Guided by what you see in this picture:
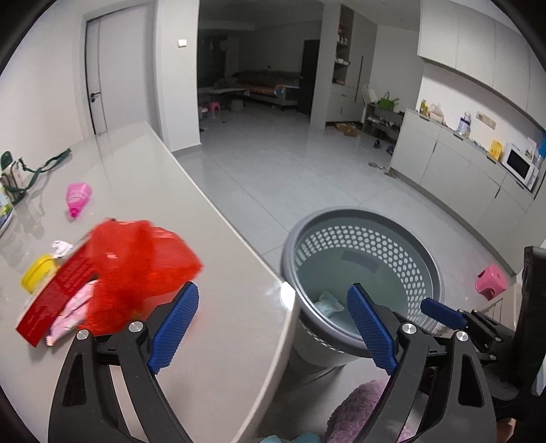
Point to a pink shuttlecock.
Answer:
(78, 198)

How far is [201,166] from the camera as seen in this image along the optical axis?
1939 millimetres

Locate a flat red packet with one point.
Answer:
[56,296]

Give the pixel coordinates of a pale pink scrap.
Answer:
(70, 315)

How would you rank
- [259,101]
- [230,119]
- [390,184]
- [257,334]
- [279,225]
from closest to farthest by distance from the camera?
1. [257,334]
2. [279,225]
3. [390,184]
4. [230,119]
5. [259,101]

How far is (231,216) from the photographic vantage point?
4.660 ft

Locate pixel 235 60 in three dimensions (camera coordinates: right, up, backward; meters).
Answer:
(-1.260, 5.667, -5.311)

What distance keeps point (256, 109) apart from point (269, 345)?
15.316ft

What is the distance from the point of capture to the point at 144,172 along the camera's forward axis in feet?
1.258

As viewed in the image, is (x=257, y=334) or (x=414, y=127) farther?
(x=414, y=127)

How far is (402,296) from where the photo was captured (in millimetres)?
333

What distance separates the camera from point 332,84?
270.4cm

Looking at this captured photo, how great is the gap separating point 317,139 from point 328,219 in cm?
276.3

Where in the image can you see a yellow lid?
(38, 278)

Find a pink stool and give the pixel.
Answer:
(491, 281)

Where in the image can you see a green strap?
(40, 170)

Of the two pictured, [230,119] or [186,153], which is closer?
[186,153]

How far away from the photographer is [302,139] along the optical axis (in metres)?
2.696

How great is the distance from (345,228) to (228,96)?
5.116 meters

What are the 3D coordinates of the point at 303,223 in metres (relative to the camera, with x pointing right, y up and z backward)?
(0.048, 0.008, -0.324)

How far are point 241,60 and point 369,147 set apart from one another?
218.17 inches

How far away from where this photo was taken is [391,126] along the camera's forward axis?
297.6cm

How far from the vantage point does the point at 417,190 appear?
196.0 cm
